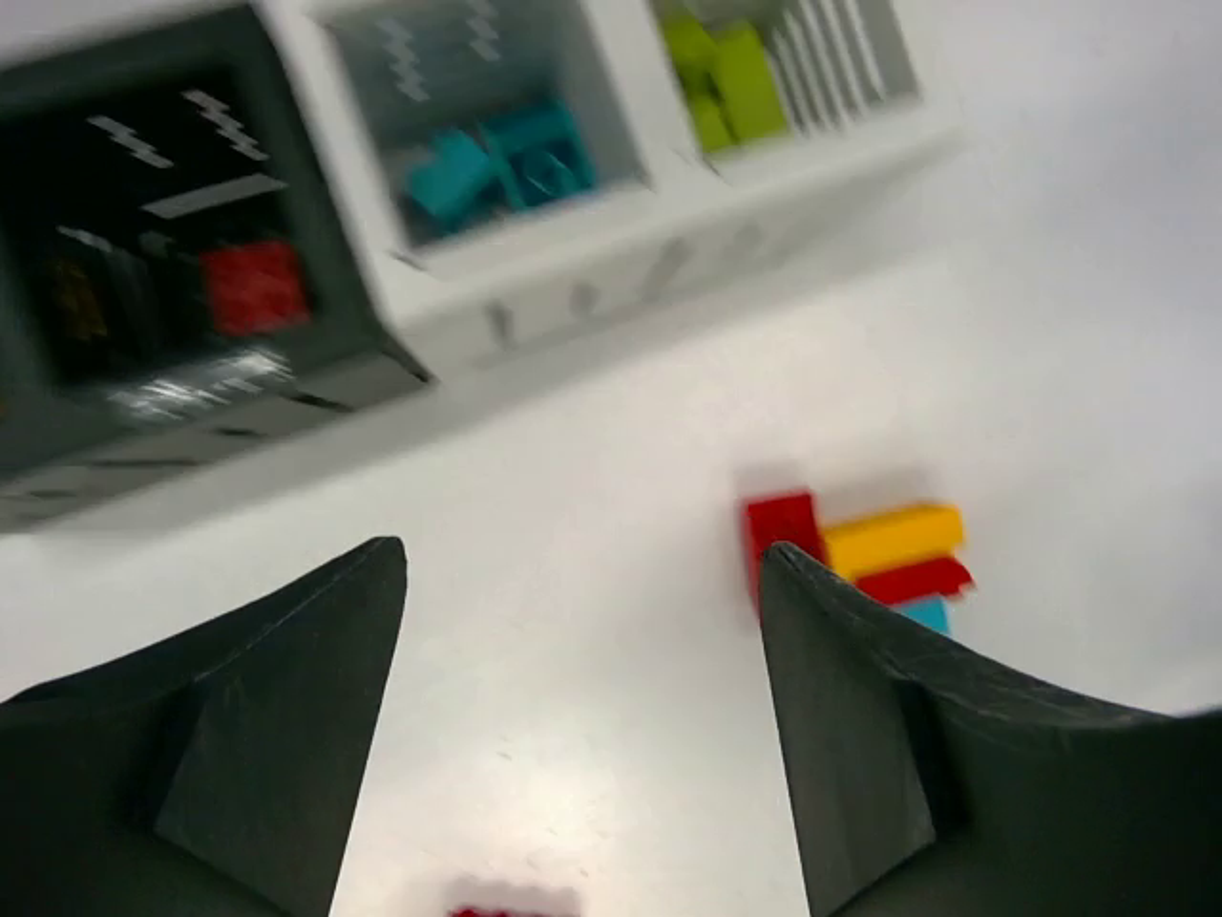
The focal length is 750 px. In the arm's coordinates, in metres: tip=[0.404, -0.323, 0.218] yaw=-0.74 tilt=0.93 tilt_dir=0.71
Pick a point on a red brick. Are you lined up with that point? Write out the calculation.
Red brick: at (254, 285)
Spot straight below the gripper: (524, 521)
Offset right in the picture ≈ -0.108 m
Offset up in the picture ≈ 0.093 m
Picture right, in the arm's axes = (cos(yaw), sin(yaw)) = (cos(-0.74), sin(-0.74)) = (0.738, -0.674)
Picture up, in the arm's axes = (-sin(yaw), cos(yaw)) = (0.674, 0.738)
Move = offset right × picture right + offset up × picture up = -0.108 × (0.738, -0.674) + 0.093 × (0.674, 0.738) = (-0.017, 0.141) m
Goal = tip + move = (0.404, -0.323) + (-0.017, 0.141) = (0.387, -0.182) m
Length of the move = √((-0.017)² + 0.141²) = 0.142 m
Lined up (within 0.02 m)? 0.142 ≥ 0.02, so no
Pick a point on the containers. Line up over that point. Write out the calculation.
Containers: at (629, 266)
Spot straight below the gripper: (524, 521)
Offset right in the picture ≈ 0.026 m
Offset up in the picture ≈ 0.084 m
Picture right, in the arm's axes = (cos(yaw), sin(yaw)) = (cos(-0.74), sin(-0.74)) = (0.738, -0.674)
Picture up, in the arm's axes = (-sin(yaw), cos(yaw)) = (0.674, 0.738)
Move = offset right × picture right + offset up × picture up = 0.026 × (0.738, -0.674) + 0.084 × (0.674, 0.738) = (0.076, 0.044) m
Goal = tip + move = (0.404, -0.323) + (0.076, 0.044) = (0.480, -0.279) m
Length of the move = √(0.076² + 0.044²) = 0.088 m
Already lined up (within 0.02 m)? 0.088 ≥ 0.02, so no
